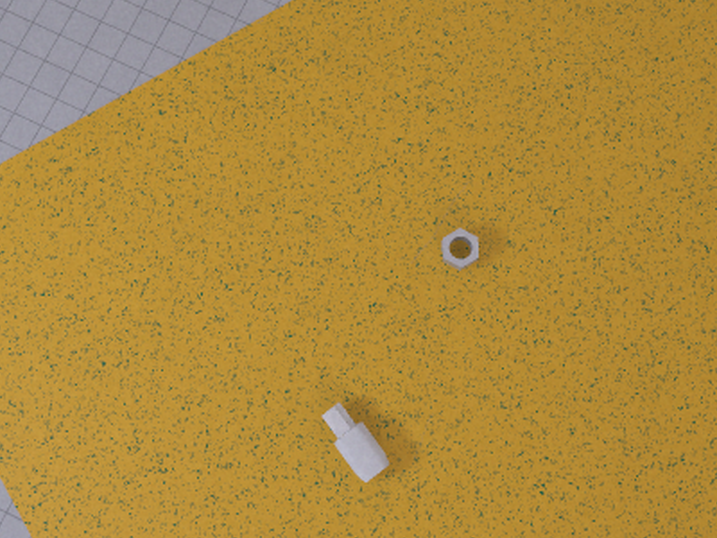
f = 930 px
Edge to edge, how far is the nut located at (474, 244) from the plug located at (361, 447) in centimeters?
9.5
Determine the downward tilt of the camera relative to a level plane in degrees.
80
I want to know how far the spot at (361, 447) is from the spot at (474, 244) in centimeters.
12.4
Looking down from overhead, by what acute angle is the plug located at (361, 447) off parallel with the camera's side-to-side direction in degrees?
53
